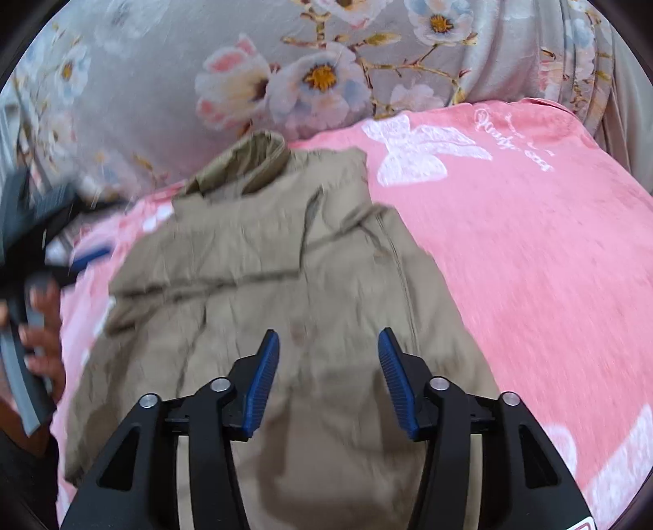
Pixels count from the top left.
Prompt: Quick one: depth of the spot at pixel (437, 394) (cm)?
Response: 6.9 cm.

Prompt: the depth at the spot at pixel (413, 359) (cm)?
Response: 9.2 cm.

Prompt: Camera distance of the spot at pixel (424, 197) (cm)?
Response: 29.8 cm.

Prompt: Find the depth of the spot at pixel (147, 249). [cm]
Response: 36.2 cm.

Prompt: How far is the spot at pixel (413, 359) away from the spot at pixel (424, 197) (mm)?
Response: 260 mm.

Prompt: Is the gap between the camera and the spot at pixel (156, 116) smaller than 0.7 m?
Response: Yes.

